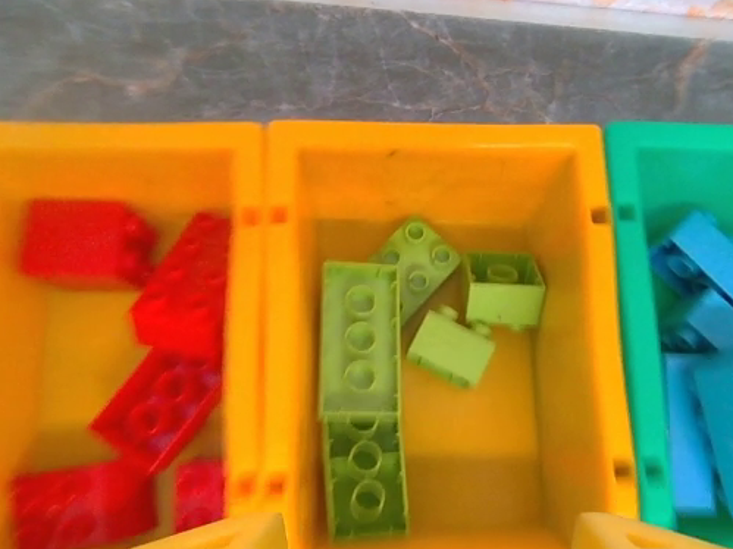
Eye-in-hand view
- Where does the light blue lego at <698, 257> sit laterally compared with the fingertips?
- Right 117 mm.
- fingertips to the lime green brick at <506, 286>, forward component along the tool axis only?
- 156 mm.
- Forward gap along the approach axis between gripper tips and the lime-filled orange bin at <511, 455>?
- 141 mm.
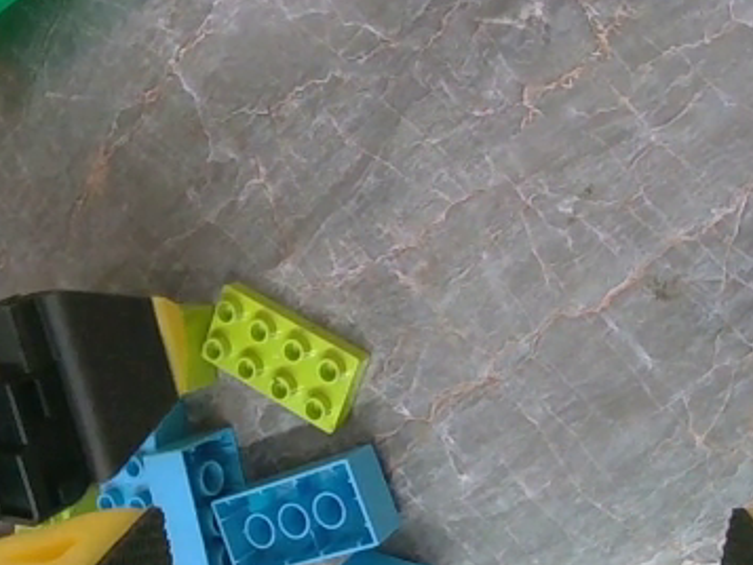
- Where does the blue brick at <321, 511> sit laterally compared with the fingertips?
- Left 43 mm.
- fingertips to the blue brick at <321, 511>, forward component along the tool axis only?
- 152 mm.
